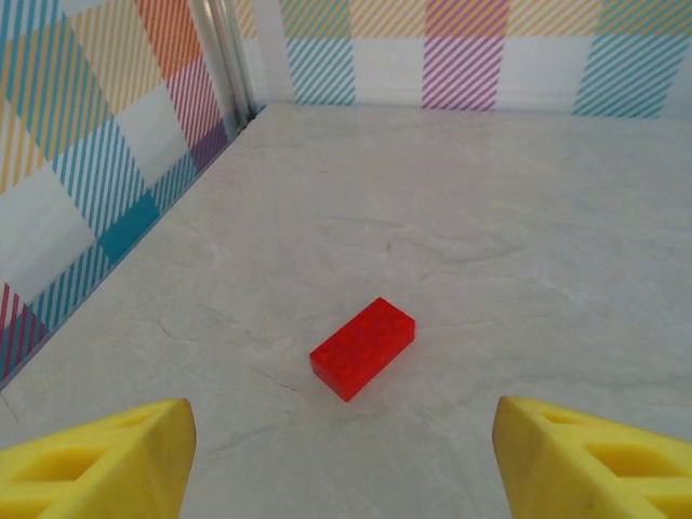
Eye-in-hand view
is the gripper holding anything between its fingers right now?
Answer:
no, nothing is gripped between the fingers.
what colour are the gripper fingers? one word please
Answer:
yellow
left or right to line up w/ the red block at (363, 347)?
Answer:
right
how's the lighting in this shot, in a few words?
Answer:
a bit dim but even
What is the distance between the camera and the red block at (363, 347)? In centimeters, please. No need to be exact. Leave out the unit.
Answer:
25
